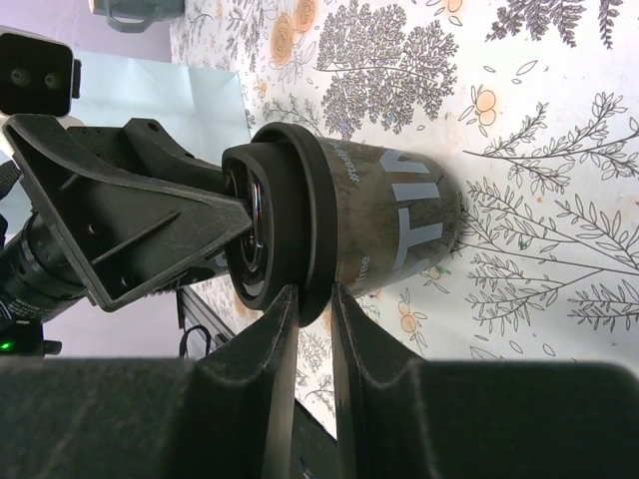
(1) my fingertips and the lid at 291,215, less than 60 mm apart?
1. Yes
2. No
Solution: 1.
